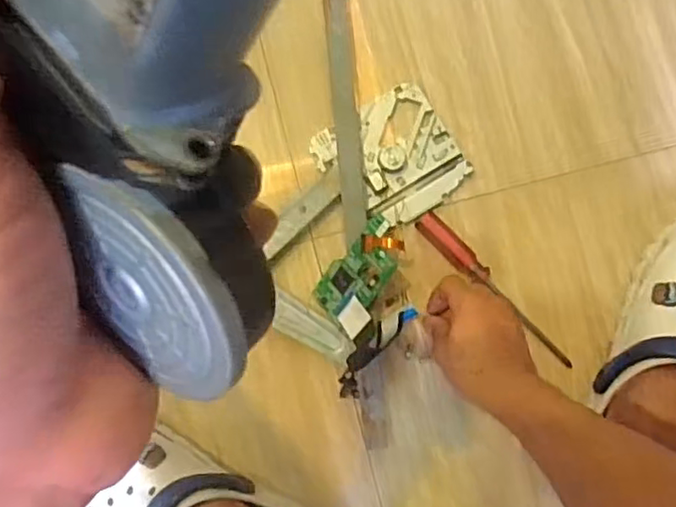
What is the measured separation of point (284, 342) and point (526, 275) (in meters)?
0.236

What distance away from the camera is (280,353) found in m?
0.594

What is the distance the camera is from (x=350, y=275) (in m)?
0.577

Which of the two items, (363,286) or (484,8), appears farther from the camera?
(484,8)

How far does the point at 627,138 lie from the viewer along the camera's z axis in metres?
0.622

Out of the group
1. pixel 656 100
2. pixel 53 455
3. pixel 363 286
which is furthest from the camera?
pixel 656 100

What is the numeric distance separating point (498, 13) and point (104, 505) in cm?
58.0

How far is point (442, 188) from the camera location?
2.004 feet

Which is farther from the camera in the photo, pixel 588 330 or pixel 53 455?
pixel 588 330

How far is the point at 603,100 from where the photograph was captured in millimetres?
626

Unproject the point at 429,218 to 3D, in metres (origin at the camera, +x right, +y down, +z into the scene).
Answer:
(0.086, -0.033, 0.609)

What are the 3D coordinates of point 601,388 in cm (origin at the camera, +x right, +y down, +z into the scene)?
(22.6, 11.6, 56.4)

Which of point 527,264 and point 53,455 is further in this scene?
point 527,264

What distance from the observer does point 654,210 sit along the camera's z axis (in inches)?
24.46

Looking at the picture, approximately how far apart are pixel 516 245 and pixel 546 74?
0.167 metres

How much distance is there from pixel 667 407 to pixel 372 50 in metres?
0.402

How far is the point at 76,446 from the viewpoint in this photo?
13.4 cm

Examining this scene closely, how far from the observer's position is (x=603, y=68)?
0.627m

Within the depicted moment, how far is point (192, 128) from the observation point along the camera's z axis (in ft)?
0.339

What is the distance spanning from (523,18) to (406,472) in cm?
44.8

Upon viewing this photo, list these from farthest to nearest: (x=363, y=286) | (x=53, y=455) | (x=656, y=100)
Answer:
(x=656, y=100) → (x=363, y=286) → (x=53, y=455)

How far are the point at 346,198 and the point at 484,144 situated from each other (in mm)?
142

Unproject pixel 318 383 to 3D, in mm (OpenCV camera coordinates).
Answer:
(-18, 122, 598)
